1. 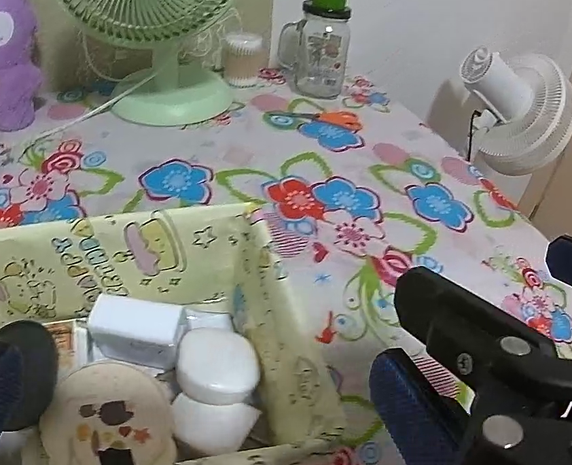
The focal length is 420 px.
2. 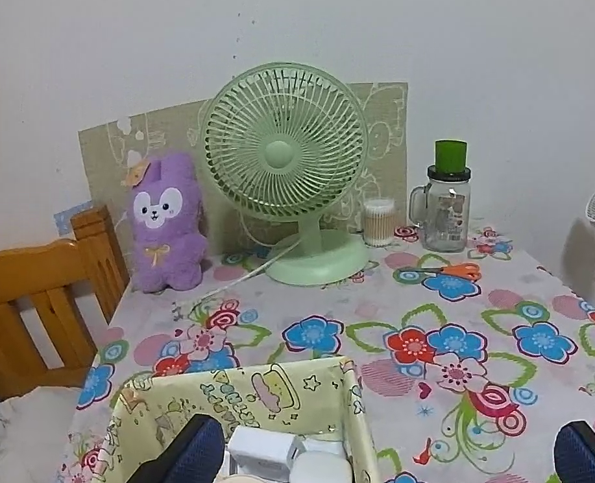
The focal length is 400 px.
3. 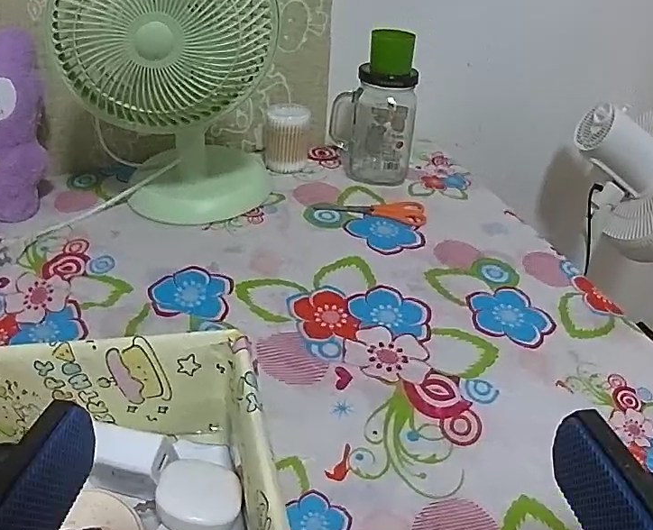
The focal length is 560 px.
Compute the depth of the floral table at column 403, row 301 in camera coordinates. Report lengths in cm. 50.0
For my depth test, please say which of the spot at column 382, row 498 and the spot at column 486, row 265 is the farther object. spot at column 486, row 265
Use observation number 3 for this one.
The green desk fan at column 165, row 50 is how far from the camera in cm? 43.7
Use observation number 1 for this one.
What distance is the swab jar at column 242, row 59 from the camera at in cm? 59.2
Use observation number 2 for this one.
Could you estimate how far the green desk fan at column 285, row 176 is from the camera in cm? 49.8
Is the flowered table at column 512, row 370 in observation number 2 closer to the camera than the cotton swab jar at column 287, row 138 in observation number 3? Yes
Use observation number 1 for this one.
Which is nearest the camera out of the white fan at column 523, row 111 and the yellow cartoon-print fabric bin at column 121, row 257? yellow cartoon-print fabric bin
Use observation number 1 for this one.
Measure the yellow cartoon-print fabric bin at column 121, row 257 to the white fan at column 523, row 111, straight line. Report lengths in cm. 85.6
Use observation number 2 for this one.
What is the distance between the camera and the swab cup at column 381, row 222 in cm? 68.9
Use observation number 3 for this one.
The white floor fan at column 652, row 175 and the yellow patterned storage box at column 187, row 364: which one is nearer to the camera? yellow patterned storage box
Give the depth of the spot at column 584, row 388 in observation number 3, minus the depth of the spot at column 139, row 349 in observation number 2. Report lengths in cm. -9.9
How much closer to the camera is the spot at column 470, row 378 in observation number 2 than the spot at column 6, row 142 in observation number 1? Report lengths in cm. 6.3
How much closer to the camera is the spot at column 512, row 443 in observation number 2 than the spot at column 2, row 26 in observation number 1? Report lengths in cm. 10.6
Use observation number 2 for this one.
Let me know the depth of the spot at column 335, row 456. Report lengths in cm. 27.1
